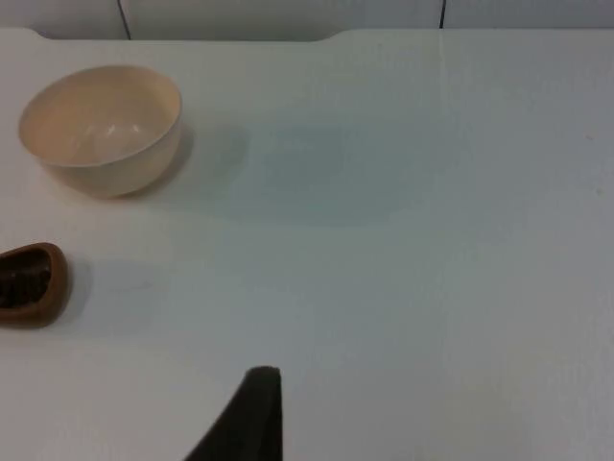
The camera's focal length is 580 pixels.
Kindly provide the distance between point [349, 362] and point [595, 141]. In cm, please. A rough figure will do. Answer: 34 cm
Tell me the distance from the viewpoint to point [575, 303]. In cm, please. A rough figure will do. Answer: 46 cm
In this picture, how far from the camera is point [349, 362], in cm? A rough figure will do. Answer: 43 cm
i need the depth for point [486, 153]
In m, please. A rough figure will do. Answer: 0.57 m
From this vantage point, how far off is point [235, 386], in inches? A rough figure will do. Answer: 17 in
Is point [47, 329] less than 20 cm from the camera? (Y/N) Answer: N
